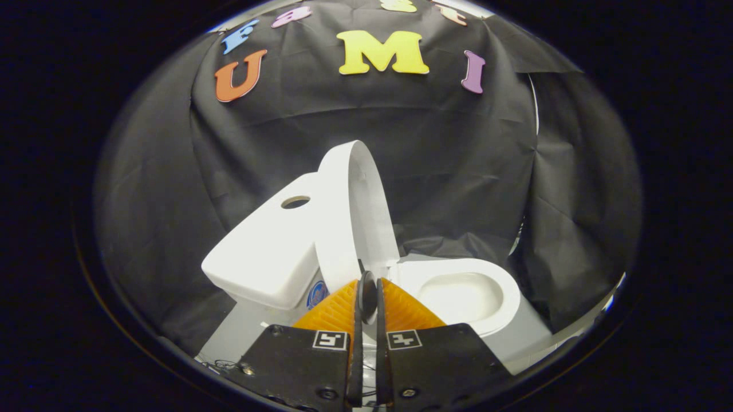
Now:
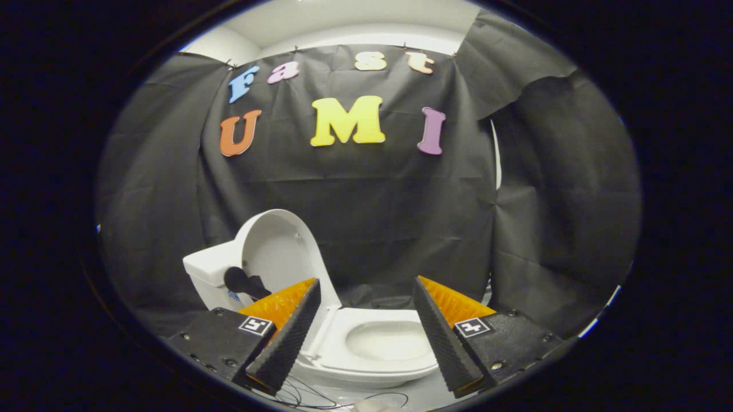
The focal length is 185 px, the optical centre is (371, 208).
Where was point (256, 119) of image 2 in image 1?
[261, 58]
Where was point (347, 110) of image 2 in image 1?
[381, 41]
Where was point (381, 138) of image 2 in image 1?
[425, 70]
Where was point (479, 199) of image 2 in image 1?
[519, 143]
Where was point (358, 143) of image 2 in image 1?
[398, 73]
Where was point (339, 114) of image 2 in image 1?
[373, 44]
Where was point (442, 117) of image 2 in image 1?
[482, 61]
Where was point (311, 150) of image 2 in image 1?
[340, 80]
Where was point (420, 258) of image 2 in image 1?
[458, 195]
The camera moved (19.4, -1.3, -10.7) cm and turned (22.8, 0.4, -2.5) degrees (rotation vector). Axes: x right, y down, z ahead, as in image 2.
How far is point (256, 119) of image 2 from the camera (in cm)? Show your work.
Same point in image 1: (261, 58)
Lens distortion: too large to triangulate
Depth by eye: about 80.0 cm
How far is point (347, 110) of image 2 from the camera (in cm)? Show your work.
Same point in image 1: (381, 41)
Lens distortion: too large to triangulate
Depth by eye: about 83.4 cm
